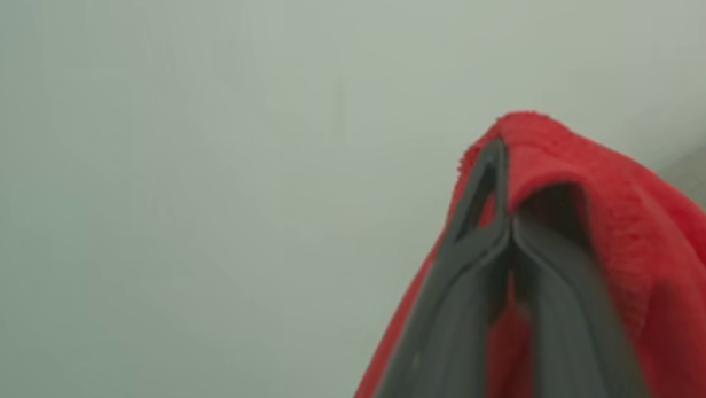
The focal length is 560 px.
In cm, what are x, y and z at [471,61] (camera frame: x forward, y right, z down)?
(60.8, 13.1, -15.4)

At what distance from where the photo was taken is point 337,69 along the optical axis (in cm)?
56.4

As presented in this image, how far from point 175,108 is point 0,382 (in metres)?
0.278

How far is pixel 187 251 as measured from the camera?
0.584 metres

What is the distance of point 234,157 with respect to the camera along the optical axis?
56.4 cm

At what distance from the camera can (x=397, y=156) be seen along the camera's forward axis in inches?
24.48

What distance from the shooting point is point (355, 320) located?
0.679m

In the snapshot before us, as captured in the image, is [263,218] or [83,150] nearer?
[83,150]

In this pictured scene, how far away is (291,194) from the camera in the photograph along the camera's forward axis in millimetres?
597

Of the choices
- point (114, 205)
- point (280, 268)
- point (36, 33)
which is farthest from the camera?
point (280, 268)

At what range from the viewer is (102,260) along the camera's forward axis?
1.844 ft

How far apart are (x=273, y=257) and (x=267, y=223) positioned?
39 mm

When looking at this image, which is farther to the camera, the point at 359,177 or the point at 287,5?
the point at 359,177

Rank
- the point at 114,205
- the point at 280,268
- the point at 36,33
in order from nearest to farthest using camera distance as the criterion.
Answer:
the point at 36,33 < the point at 114,205 < the point at 280,268

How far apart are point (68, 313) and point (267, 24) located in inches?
12.11

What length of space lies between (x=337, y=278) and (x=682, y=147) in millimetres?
563

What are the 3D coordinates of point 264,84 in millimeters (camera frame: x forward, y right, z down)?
(548, -79, -107)

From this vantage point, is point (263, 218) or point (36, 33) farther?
point (263, 218)

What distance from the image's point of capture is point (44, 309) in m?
0.560

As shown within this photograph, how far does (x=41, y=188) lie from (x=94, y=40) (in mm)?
129

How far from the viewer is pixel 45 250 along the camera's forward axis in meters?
0.544

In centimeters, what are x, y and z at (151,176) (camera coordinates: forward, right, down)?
(54.8, -17.1, -2.2)

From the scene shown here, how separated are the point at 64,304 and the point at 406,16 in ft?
1.326
